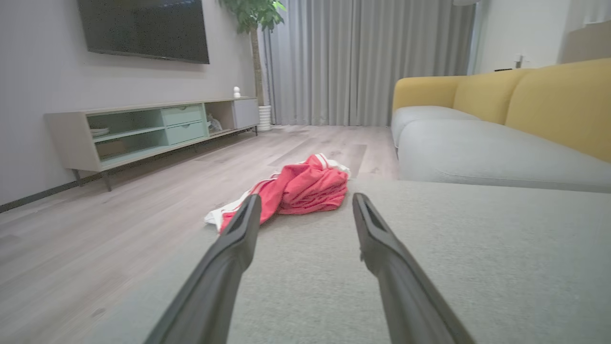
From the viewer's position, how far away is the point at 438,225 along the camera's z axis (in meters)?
0.314

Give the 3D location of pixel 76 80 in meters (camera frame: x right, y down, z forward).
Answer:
(-1.526, -0.674, 1.480)

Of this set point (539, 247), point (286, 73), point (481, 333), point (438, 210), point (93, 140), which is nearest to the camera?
point (481, 333)

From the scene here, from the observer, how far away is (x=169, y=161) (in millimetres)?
2103

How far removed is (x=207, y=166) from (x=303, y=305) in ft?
6.154

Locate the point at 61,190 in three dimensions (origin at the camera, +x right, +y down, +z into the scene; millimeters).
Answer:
(-1626, 57, 1482)

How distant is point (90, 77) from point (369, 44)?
10.462 feet

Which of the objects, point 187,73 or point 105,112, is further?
point 187,73

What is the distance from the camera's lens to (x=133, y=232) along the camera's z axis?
1025 millimetres

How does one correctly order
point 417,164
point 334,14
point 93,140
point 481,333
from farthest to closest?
point 334,14, point 93,140, point 417,164, point 481,333

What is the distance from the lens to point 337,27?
3.319m

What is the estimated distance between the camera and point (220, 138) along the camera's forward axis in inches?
117.18

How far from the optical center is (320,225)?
338 millimetres

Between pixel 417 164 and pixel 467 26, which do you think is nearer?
pixel 417 164

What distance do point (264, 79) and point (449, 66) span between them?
272.6 centimetres

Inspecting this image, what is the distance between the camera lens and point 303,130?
3428 millimetres

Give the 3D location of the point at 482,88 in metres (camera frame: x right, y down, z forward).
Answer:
(1.363, -0.722, 1.750)

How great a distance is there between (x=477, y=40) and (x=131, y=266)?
12.771 ft

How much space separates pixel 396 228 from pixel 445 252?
0.209 feet

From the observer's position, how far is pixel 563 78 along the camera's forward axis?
3.129 feet

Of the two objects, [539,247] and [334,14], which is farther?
[334,14]

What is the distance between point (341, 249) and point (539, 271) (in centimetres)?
20.6

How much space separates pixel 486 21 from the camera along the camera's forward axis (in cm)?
250.2
